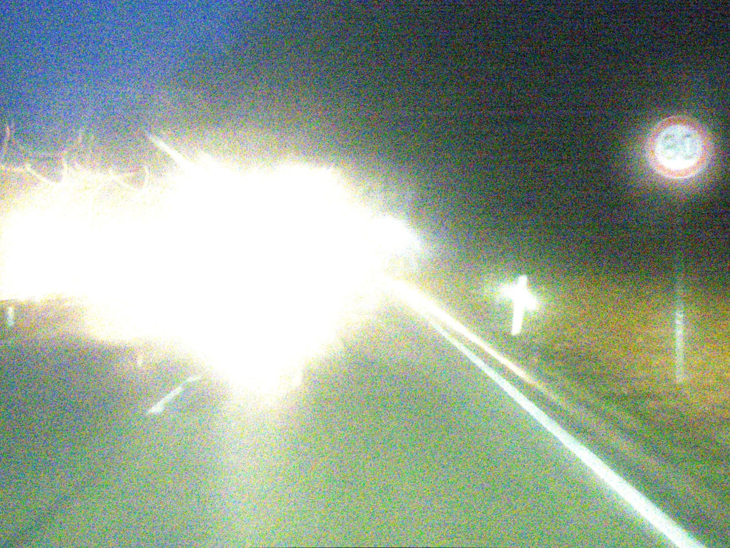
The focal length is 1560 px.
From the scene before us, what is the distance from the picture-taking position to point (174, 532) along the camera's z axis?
8248 mm

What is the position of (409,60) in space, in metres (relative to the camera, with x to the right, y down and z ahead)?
(1.31, -6.18, 45.40)

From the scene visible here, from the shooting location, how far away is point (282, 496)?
9.45 metres

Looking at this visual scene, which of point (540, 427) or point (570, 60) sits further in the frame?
point (570, 60)

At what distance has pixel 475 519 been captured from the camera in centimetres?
867

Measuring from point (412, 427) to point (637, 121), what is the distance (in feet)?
12.7

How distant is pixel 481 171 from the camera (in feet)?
49.2

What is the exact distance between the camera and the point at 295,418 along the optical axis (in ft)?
44.8

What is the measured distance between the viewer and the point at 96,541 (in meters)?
7.90

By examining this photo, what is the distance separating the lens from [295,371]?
60.2ft

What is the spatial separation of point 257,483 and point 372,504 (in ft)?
3.61

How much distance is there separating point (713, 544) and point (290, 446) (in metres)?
4.62

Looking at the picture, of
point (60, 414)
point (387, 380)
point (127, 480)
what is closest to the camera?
point (127, 480)

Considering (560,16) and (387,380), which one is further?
(387,380)

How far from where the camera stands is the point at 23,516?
342 inches

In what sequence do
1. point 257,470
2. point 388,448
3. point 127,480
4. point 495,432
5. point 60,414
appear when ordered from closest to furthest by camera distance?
1. point 127,480
2. point 257,470
3. point 388,448
4. point 495,432
5. point 60,414

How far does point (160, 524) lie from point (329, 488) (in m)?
1.48

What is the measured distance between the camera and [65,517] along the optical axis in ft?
28.7

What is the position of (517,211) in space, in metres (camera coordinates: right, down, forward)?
(1.44, -0.58, 14.74)

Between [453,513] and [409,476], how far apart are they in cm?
165

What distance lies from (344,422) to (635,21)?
15.4 ft

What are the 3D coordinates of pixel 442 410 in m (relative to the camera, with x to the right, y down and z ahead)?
(0.71, 1.24, 14.38)

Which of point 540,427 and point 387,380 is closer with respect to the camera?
point 540,427
